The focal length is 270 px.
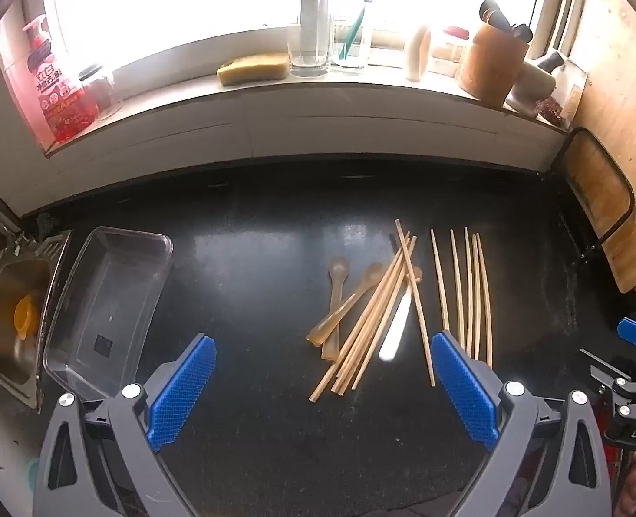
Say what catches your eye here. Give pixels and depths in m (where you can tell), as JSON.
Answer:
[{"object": "steel sink", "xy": [11, 321]}, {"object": "white spoon", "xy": [396, 329], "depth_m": 0.314}, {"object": "empty clear plastic tray", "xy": [103, 307]}, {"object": "red bottle", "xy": [55, 95]}, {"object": "brown spoons", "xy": [337, 299], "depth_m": 0.337}, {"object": "sponge", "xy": [252, 67], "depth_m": 0.296}]

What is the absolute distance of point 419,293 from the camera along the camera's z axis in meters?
0.34

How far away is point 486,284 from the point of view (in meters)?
0.35

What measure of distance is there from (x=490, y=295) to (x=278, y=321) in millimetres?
313

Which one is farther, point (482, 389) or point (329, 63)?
point (329, 63)

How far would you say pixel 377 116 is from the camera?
36.6cm

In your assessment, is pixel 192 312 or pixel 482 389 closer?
pixel 482 389

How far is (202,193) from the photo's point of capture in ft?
1.42

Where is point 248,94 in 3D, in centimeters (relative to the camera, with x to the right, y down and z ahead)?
(-9.9, -23.2, 31.7)

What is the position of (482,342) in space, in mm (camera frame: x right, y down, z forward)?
(228, 116, 305)

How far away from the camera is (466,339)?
309mm

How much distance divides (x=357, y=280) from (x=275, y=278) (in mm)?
109

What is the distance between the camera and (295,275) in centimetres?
35.5

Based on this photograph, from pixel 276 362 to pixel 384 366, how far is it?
130mm

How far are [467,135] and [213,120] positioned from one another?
43.1cm

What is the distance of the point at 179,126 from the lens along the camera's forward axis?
34.0 centimetres

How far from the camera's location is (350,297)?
13.01 inches

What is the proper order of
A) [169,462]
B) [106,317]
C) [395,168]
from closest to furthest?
[169,462] < [106,317] < [395,168]
